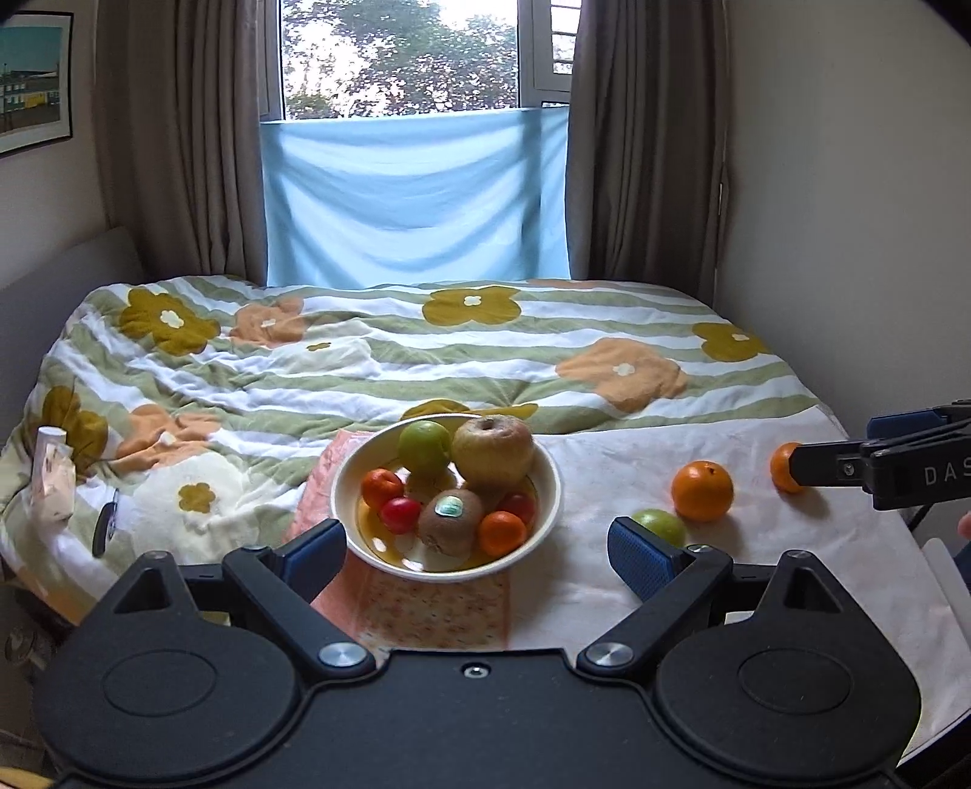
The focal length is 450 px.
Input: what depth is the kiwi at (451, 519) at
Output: Approximately 33.6 cm.
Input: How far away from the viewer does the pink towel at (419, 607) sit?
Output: Approximately 31.7 cm.
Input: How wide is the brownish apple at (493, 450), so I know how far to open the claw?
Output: Approximately 7.1 cm.
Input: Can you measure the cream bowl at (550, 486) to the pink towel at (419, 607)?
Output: Approximately 14.9 cm.
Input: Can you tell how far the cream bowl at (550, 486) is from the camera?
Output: Approximately 38.1 cm.
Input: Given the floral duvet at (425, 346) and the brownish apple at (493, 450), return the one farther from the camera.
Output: The floral duvet.
